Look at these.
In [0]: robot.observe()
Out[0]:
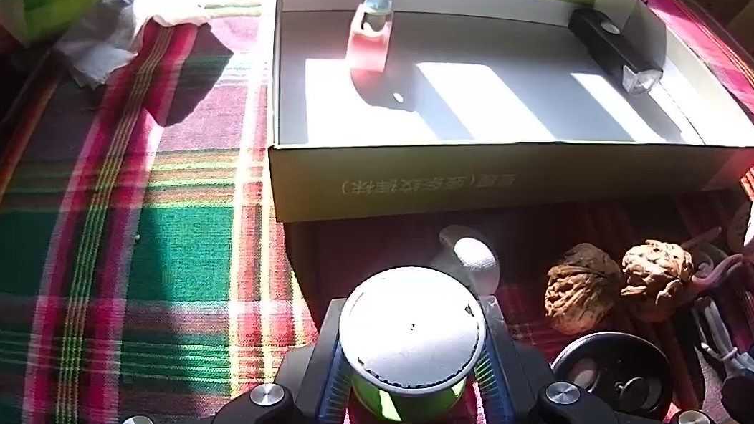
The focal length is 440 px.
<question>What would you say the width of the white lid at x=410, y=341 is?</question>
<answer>about 0.034 metres</answer>
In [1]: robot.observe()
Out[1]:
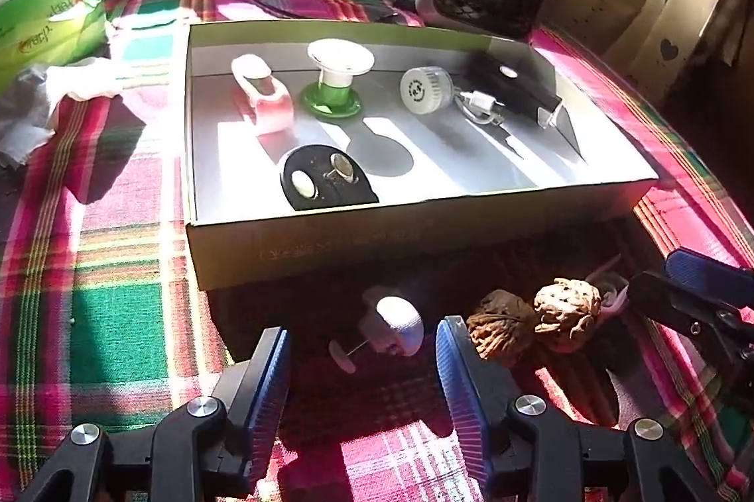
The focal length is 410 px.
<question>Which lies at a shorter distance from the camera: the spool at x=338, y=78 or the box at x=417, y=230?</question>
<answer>the box</answer>
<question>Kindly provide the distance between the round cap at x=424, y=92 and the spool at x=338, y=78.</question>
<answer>about 0.051 metres</answer>
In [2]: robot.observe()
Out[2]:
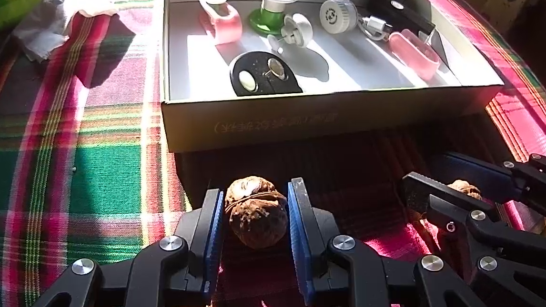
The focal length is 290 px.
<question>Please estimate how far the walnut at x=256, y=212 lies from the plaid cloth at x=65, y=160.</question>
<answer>about 0.103 metres</answer>
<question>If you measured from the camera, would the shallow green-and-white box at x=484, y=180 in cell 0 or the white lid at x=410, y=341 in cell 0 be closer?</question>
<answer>the white lid</answer>
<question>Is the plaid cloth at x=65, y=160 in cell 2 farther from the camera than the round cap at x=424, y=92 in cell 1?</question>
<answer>no</answer>
